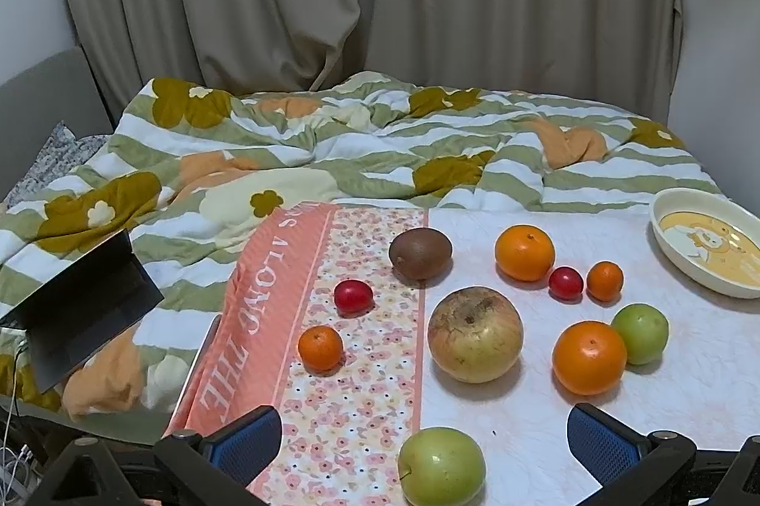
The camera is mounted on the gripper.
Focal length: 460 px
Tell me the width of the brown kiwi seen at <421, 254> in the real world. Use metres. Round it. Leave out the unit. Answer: 0.06
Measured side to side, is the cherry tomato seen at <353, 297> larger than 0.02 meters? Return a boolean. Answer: True
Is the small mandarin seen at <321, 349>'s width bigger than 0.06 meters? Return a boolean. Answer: False
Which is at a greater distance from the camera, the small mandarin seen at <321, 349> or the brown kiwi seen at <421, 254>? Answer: brown kiwi
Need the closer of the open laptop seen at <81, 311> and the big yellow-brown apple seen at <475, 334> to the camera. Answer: big yellow-brown apple
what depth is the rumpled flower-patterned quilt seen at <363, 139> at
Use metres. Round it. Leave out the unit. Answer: 1.01
